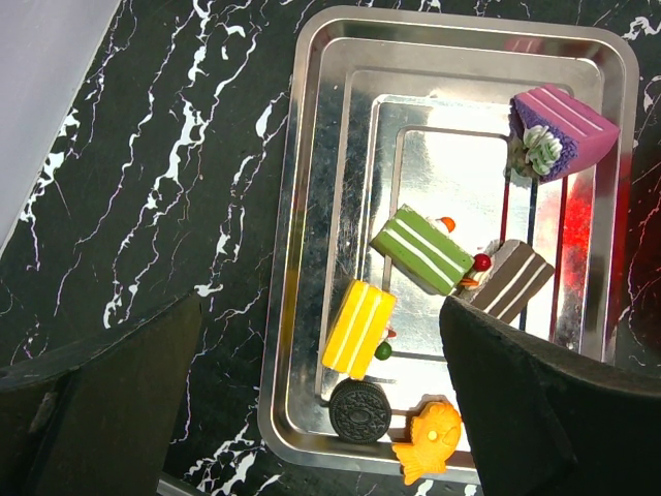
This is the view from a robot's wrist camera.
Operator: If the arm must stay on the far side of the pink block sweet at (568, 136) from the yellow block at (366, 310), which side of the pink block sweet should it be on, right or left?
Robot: Right
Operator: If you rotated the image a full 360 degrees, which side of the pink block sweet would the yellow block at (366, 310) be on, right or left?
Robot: Left
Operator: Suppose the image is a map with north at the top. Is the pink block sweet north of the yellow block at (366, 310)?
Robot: Yes
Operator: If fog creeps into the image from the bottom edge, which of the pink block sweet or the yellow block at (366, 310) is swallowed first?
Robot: The yellow block
